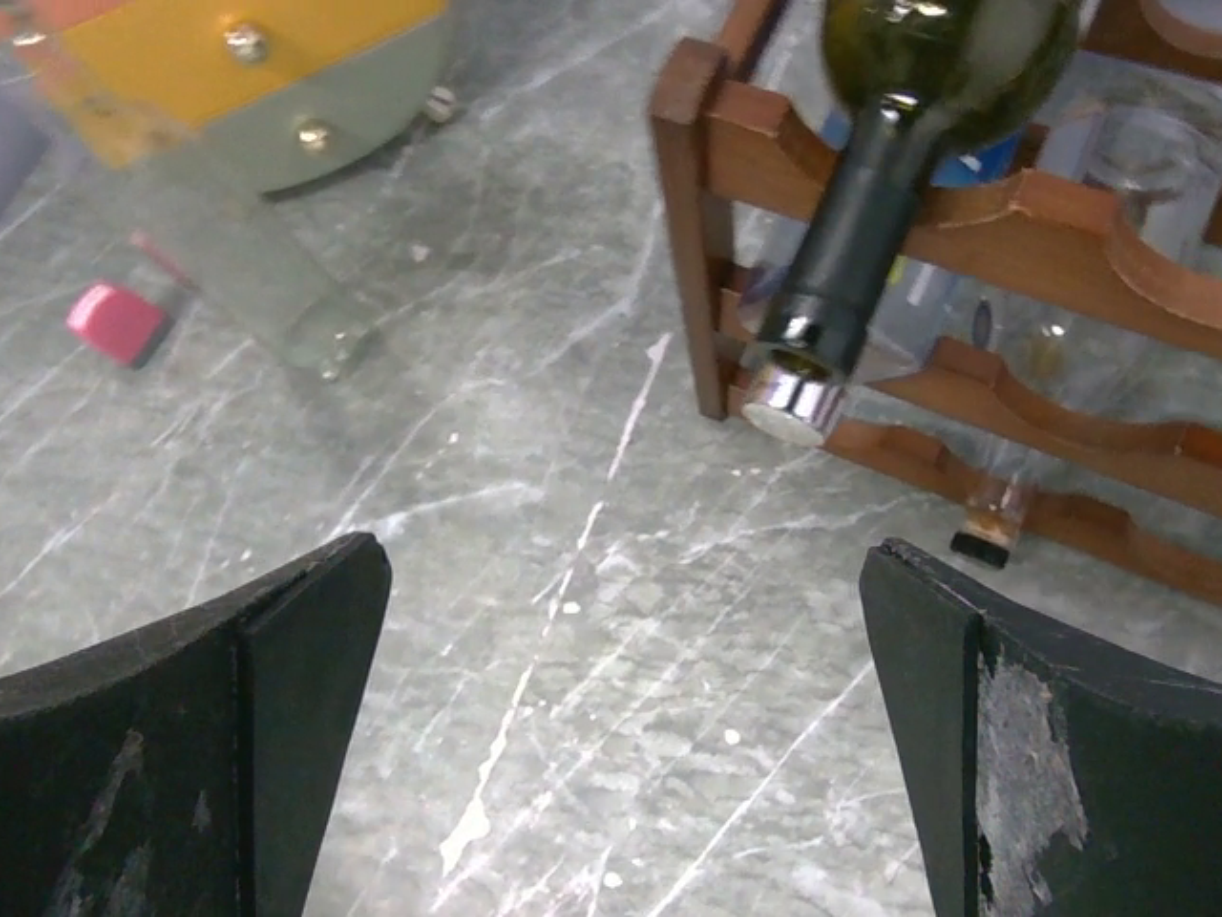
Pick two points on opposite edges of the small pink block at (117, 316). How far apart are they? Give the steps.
Physical size ≈ 4.2 cm
Opposite edges: (97, 348), (134, 293)
Apparent size = √((134 − 97)² + (348 − 293)²) = 66 px
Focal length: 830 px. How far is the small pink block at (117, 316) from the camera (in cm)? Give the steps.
Depth = focal length × physical size / apparent size = 830 × 4.2 / 66 = 52.8 cm
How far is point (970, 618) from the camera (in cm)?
10.0
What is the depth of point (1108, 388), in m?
0.44
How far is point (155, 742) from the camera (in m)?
0.08
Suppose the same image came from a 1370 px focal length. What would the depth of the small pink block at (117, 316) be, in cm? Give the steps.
Depth = focal length × physical size / apparent size = 1370 × 4.2 / 66 = 87.2 cm
